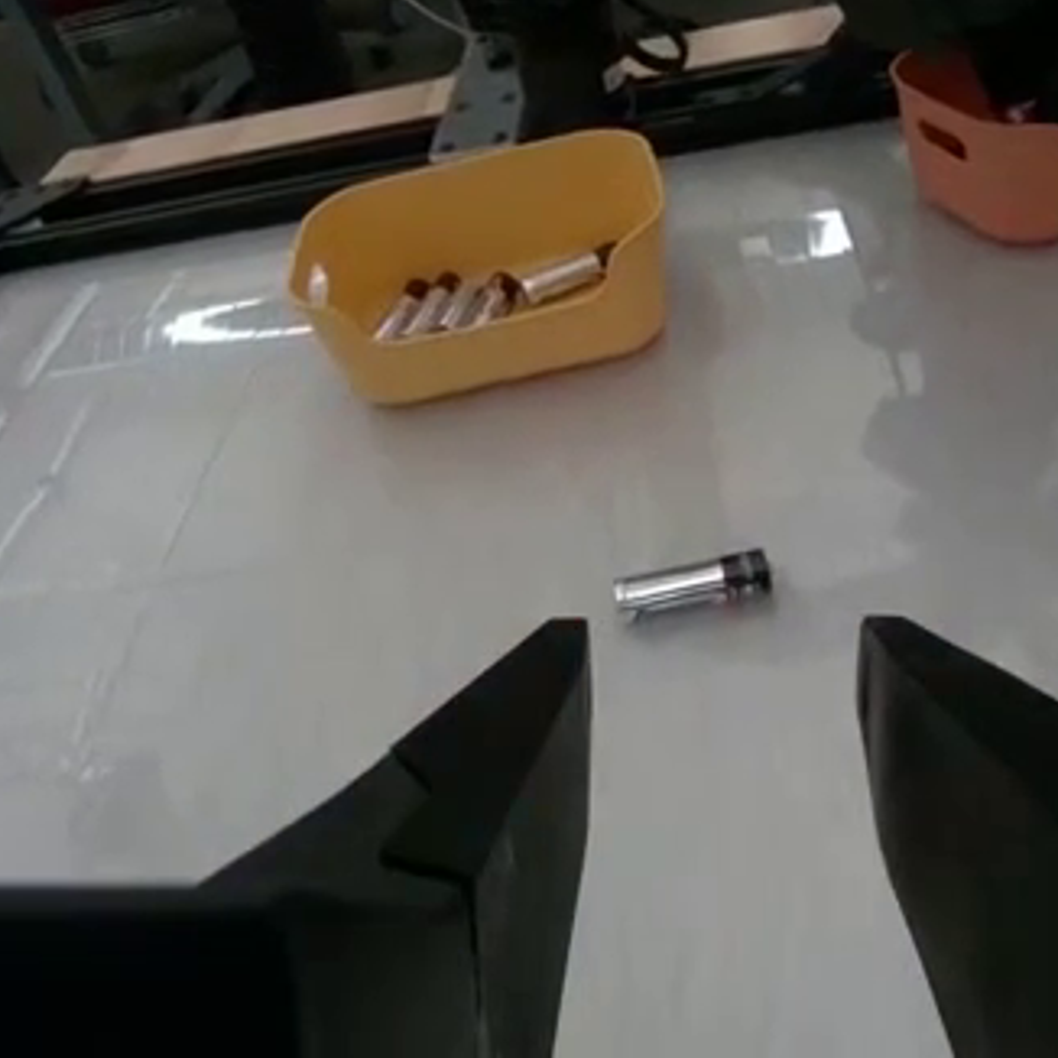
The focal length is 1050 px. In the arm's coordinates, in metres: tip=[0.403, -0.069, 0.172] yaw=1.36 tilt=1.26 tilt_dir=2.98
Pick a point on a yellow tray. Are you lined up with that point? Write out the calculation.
Yellow tray: at (517, 209)
Where the gripper would land, going straight down: below the picture
Gap right in the picture: about -0.073 m
Gap up in the picture: about 0.375 m
Picture right, in the arm's axes = (cos(yaw), sin(yaw)) = (cos(1.36), sin(1.36)) = (0.209, 0.978)
Picture up, in the arm's axes = (-sin(yaw), cos(yaw)) = (-0.978, 0.209)
Move = gap right * picture right + gap up * picture up = -0.073 * (0.209, 0.978) + 0.375 * (-0.978, 0.209) = (-0.382, 0.007) m
Target = tip + move = (0.403, -0.069) + (-0.382, 0.007) = (0.021, -0.062) m
Distance to move = sqrt((-0.382)^2 + 0.007^2) = 0.382 m
Lined up (within 0.02 m)? 0.382 >= 0.02, so no
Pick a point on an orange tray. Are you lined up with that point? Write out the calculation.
Orange tray: at (1027, 180)
Where the gripper would land, going straight down: below the picture
Gap right in the picture: about 0.137 m
Gap up in the picture: about 0.326 m
Picture right, in the arm's axes = (cos(yaw), sin(yaw)) = (cos(1.36), sin(1.36)) = (0.209, 0.978)
Picture up, in the arm's axes = (-sin(yaw), cos(yaw)) = (-0.978, 0.209)
Move = gap right * picture right + gap up * picture up = 0.137 * (0.209, 0.978) + 0.326 * (-0.978, 0.209) = (-0.290, 0.202) m
Target = tip + move = (0.403, -0.069) + (-0.290, 0.202) = (0.113, 0.133) m
Distance to move = sqrt((-0.290)^2 + 0.202^2) = 0.353 m
Lined up (within 0.02 m)? 0.353 >= 0.02, so no
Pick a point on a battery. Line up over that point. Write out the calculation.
Battery: at (725, 582)
Where the gripper would land, going straight down: below the picture
Gap right in the picture: about -0.001 m
Gap up in the picture: about 0.160 m
Picture right, in the arm's axes = (cos(yaw), sin(yaw)) = (cos(1.36), sin(1.36)) = (0.209, 0.978)
Picture up, in the arm's axes = (-sin(yaw), cos(yaw)) = (-0.978, 0.209)
Move = gap right * picture right + gap up * picture up = -0.001 * (0.209, 0.978) + 0.160 * (-0.978, 0.209) = (-0.157, 0.032) m
Target = tip + move = (0.403, -0.069) + (-0.157, 0.032) = (0.246, -0.037) m
Distance to move = sqrt((-0.157)^2 + 0.032^2) = 0.160 m
Lined up already (within 0.02 m)? 0.160 >= 0.02, so no
